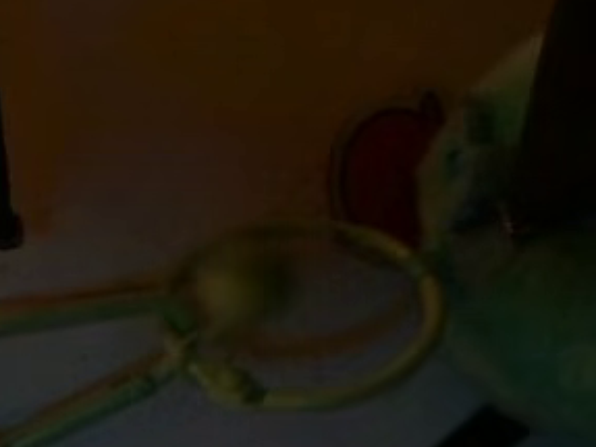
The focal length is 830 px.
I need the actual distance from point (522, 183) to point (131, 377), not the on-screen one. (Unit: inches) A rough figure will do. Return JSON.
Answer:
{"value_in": 2}
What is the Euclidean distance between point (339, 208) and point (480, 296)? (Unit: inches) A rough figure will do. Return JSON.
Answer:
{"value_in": 1}
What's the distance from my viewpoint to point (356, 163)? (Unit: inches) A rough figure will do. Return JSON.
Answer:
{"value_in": 5}
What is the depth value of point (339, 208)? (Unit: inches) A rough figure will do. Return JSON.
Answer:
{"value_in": 5}
